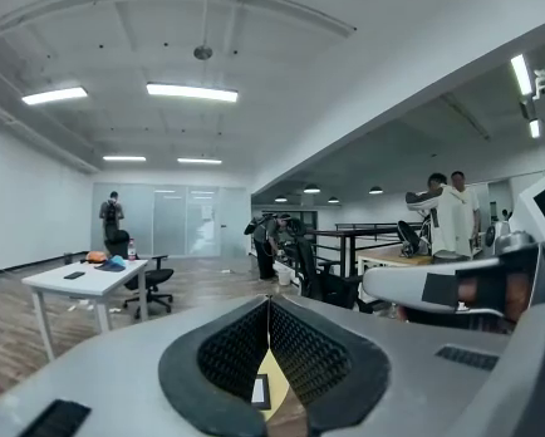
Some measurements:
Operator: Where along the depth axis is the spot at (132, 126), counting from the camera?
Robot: 4.08 metres
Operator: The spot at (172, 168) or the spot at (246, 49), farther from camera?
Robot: The spot at (172, 168)
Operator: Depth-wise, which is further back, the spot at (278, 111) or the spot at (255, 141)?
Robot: The spot at (255, 141)
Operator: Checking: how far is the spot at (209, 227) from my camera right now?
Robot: 6.12 metres
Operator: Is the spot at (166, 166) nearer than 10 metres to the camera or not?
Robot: Yep
